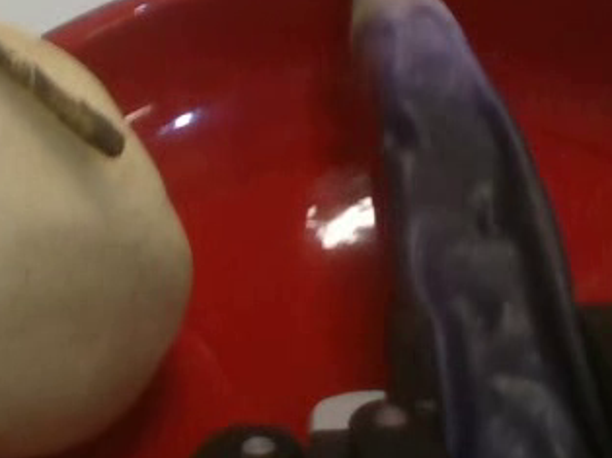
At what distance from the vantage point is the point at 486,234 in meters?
0.201

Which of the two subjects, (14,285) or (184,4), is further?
(184,4)

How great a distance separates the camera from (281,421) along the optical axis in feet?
0.800

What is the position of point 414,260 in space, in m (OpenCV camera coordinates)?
(0.018, 0.005, 0.200)

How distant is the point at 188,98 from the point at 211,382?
3.16 inches

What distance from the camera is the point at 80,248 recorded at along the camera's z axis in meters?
0.203

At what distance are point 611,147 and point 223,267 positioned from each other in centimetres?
9.5

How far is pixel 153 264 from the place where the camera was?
21.5 cm

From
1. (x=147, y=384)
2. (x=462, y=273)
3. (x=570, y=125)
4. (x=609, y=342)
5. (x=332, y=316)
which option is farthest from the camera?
(x=570, y=125)

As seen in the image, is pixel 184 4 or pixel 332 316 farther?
pixel 184 4

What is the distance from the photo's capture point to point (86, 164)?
0.665 ft

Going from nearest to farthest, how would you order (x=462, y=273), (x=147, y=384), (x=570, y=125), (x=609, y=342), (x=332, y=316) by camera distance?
(x=609, y=342) < (x=462, y=273) < (x=147, y=384) < (x=332, y=316) < (x=570, y=125)

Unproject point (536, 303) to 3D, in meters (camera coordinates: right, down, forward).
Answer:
(0.037, 0.012, 0.192)

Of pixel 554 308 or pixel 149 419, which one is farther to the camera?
pixel 149 419

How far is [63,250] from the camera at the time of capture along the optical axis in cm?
20.1

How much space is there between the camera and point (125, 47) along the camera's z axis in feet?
0.949

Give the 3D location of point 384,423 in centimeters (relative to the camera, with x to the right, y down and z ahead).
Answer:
(0.9, 2.3, 14.1)

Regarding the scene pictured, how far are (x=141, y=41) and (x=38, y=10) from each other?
0.075 m

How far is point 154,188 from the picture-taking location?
0.713ft

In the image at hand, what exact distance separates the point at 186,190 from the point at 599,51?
0.105 m

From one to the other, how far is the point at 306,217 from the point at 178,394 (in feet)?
0.180

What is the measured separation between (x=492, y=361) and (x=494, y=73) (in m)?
0.124

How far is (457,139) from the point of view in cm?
21.1
